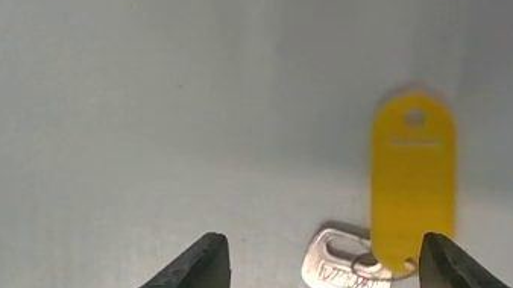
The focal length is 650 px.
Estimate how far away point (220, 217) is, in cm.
18.5
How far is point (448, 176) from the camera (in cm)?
17.2
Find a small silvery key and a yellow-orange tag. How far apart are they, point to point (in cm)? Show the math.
Small silvery key: at (349, 282), depth ≈ 18.4 cm
Yellow-orange tag: at (412, 153), depth ≈ 17.2 cm
Gap in the image plane ≈ 3.9 cm
Depth gap = 18.4 - 17.2 = 1.2 cm
Straight-line distance = √(gap in the image plane² + depth gap²) = √(3.9² + 1.2²) = 4.1 cm
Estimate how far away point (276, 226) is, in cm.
18.4
